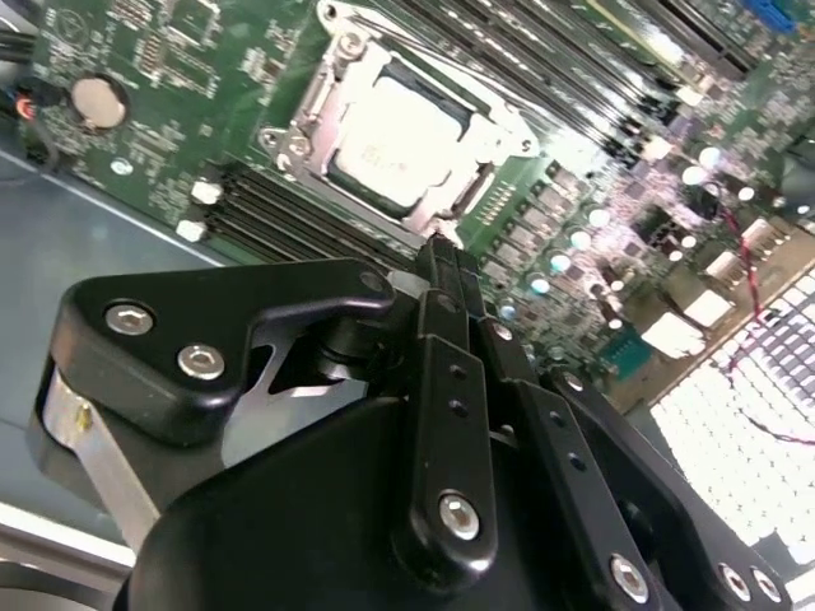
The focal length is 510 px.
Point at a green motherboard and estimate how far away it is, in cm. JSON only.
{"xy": [634, 113], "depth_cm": 20.3}
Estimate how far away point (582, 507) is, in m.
0.072
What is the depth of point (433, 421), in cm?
7.6
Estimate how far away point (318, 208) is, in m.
0.231
